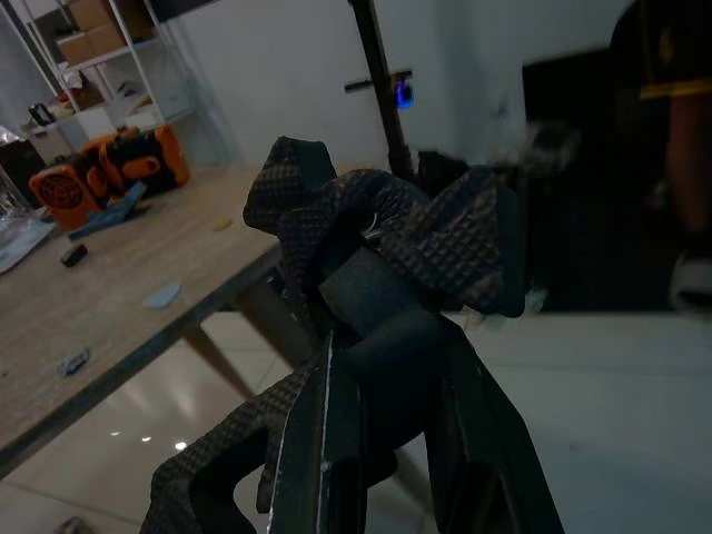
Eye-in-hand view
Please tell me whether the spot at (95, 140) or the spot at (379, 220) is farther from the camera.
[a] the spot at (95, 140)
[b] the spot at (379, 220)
a
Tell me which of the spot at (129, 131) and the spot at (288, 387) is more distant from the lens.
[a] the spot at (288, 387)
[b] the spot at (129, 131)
b
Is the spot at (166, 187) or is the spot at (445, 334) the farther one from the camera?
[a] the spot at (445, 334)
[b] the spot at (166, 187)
b
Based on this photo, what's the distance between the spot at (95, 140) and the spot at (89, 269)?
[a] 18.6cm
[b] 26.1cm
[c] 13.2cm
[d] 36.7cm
b
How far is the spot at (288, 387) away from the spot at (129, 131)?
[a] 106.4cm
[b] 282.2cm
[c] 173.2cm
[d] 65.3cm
d
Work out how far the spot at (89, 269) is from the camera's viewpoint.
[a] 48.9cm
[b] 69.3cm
a
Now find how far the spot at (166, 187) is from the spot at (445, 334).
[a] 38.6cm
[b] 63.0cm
b
